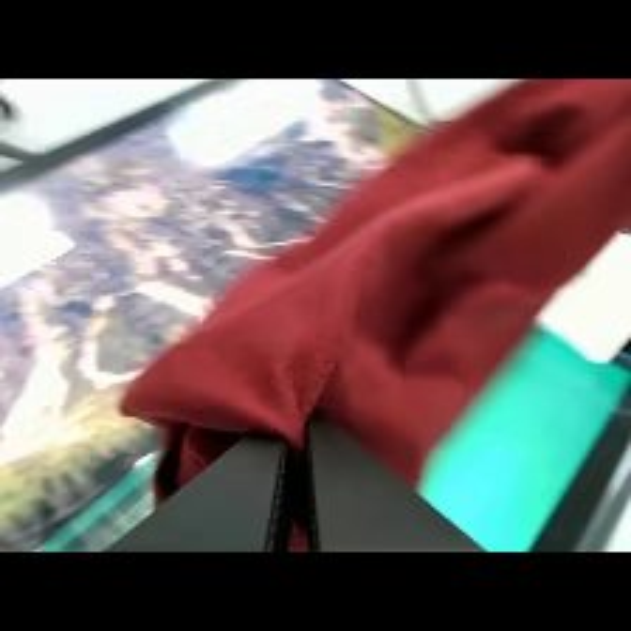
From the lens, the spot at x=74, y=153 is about 104 centimeters away.
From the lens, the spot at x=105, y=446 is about 74 centimeters away.
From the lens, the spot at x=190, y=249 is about 95 centimeters away.
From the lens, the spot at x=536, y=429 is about 85 centimeters away.
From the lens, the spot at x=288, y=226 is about 101 centimeters away.
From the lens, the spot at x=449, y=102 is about 130 centimeters away.
